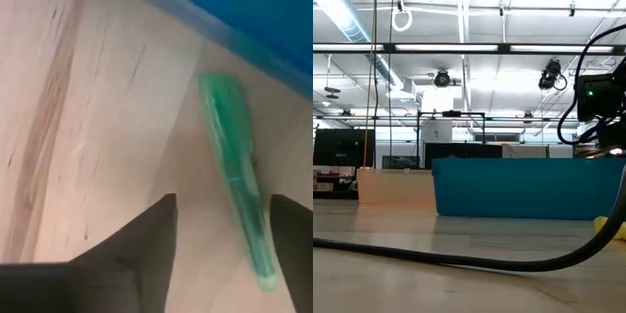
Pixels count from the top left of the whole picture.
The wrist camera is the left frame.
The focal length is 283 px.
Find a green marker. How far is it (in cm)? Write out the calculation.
Location: (238, 175)
Edge pixels: (218, 73), (266, 290)
Size in the image = √((266 - 218)² + (290 - 73)²) = 222 px
Physical size ≈ 9.3 cm
Distance from the camera = focal length · physical size / size in the image = 283 · 9.3 / 222 = 11.9 cm
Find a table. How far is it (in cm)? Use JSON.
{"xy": [29, 130], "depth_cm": 11.6}
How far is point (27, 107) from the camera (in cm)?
11.4
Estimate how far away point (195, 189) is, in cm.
11.5
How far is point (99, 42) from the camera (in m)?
0.107
